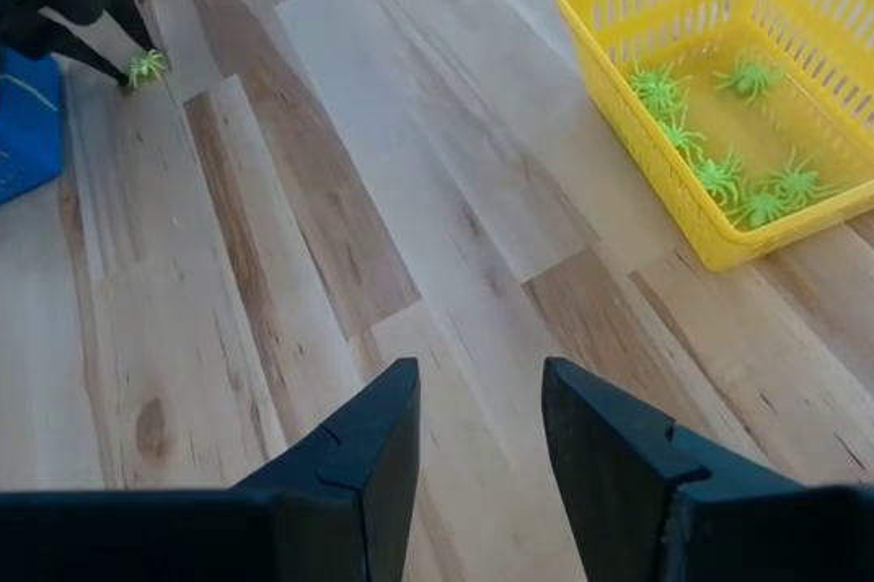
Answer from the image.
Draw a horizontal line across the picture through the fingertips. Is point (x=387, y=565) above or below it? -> Below.
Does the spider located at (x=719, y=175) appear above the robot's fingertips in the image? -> Yep.
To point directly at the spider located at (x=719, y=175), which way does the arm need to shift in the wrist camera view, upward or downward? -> Up.
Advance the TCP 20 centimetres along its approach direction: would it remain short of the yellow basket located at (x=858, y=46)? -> Nope.
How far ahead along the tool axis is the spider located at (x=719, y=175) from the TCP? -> 14.8 centimetres.
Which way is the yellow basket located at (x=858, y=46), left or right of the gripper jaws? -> Right.
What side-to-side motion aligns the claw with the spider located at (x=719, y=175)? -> 11.6 centimetres right.
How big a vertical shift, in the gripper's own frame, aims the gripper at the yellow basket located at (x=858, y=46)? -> 7.4 centimetres up.
